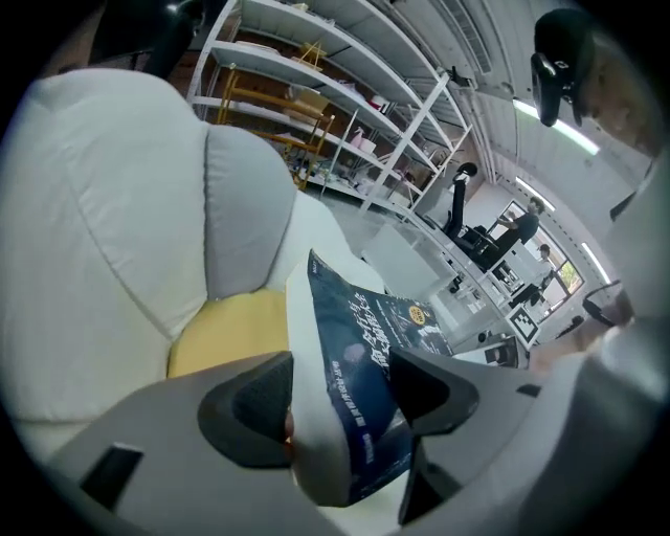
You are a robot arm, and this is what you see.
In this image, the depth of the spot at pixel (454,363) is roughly 6.2 cm.
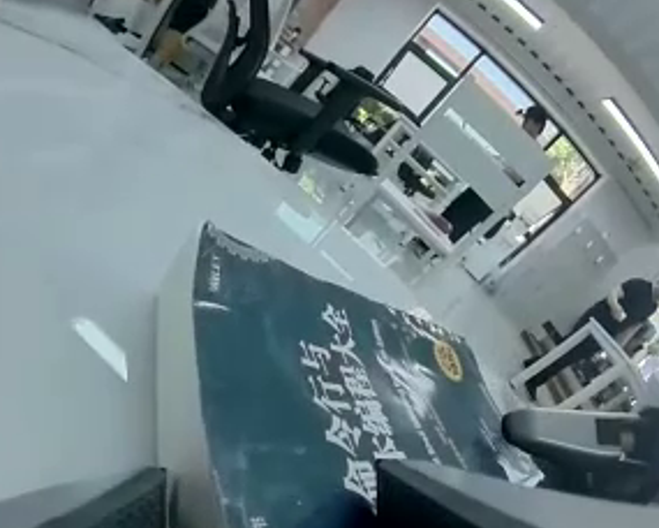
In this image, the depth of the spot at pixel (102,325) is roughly 13.7 cm.
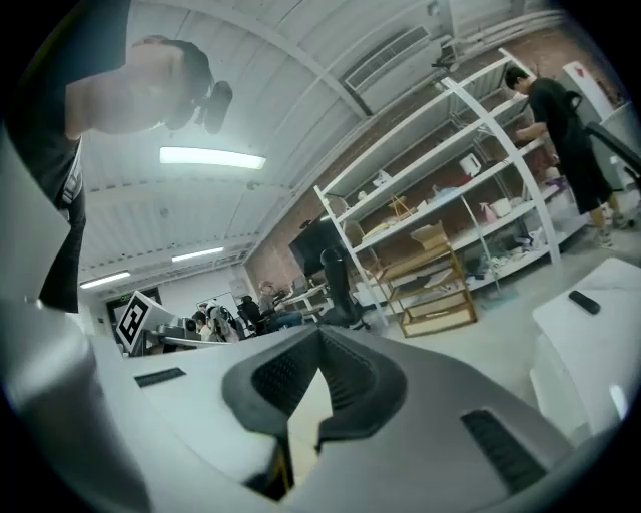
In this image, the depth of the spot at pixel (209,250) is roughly 305.8 cm.
